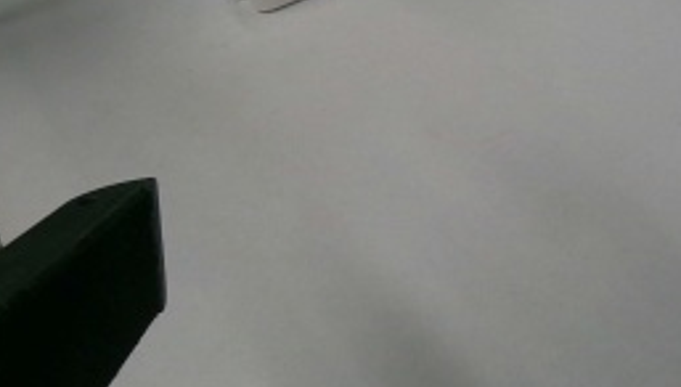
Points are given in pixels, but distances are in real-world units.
Between the spot at 512,125 and the spot at 523,194, the distance is 29 millimetres.
Between the spot at 133,75 and the spot at 181,319, the distance is 150 millimetres.
Between the spot at 311,194 and the spot at 525,205, the distance is 75 millimetres.
The spot at 181,319 has a depth from the camera of 195 millimetres.
